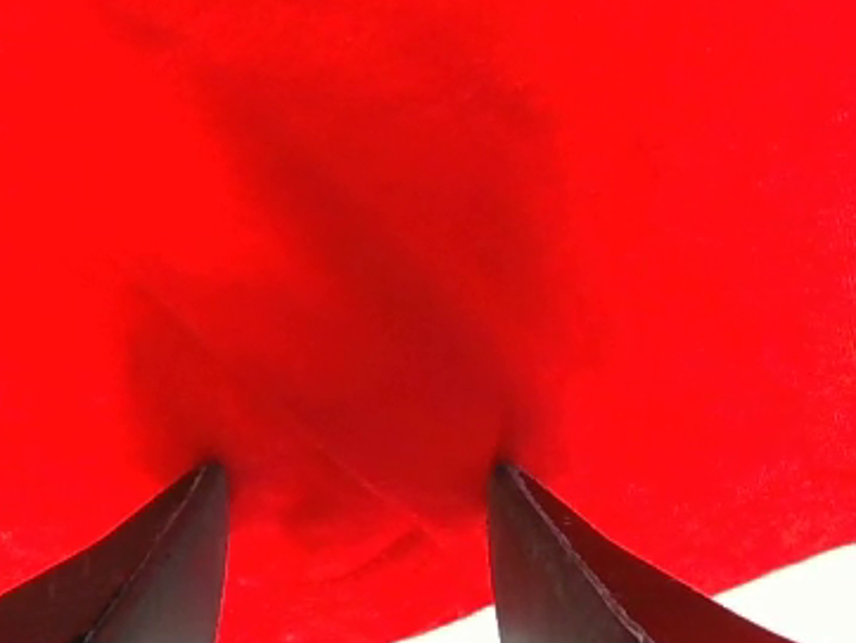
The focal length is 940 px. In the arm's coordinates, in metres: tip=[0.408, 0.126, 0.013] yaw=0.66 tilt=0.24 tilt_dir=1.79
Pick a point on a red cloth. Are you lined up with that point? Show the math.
Red cloth: at (361, 138)
Spot straight below the gripper: (354, 477)
Gap right in the image ~ 0.002 m
Gap up in the image ~ 0.056 m
Image right, in the arm's axes = (cos(yaw), sin(yaw)) = (cos(0.66), sin(0.66)) = (0.790, 0.613)
Image up, in the arm's axes = (-sin(yaw), cos(yaw)) = (-0.613, 0.790)
Move = gap right * image right + gap up * image up = 0.002 * (0.790, 0.613) + 0.056 * (-0.613, 0.790) = (-0.033, 0.045) m
New position = tip + move = (0.408, 0.126) + (-0.033, 0.045) = (0.375, 0.171) m
Length of the move = sqrt((-0.033)**2 + 0.045**2) = 0.056 m
Lined up (within 0.02 m)? 0.056 >= 0.02, so no
